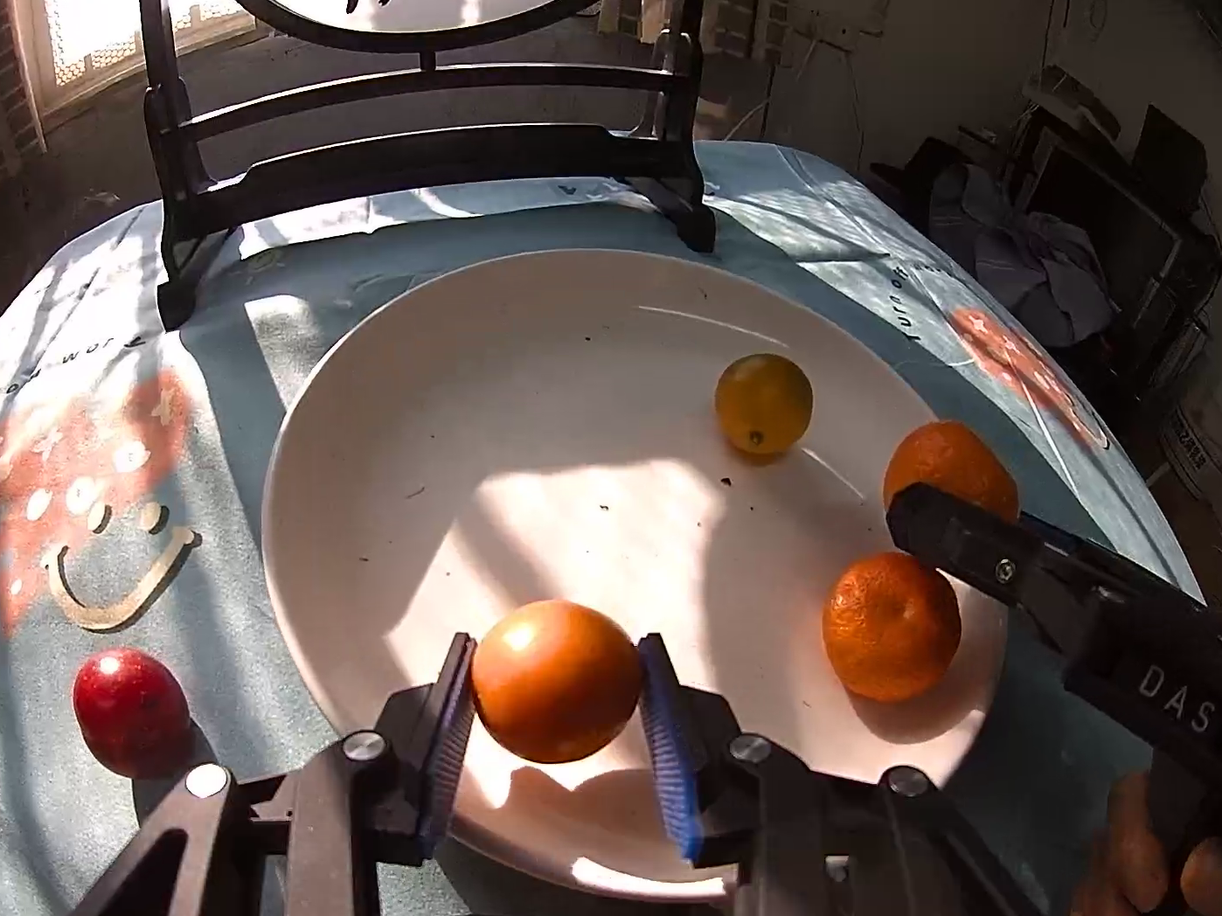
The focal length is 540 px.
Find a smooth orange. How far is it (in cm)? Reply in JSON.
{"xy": [557, 674], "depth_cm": 9.7}
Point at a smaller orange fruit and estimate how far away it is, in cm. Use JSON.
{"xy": [892, 627], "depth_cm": 12.6}
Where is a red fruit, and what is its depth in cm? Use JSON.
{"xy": [129, 702], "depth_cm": 10.4}
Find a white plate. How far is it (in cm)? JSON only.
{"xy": [509, 437], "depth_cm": 19.7}
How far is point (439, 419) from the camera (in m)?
0.197
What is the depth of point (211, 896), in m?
0.044
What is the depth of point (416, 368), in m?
0.199
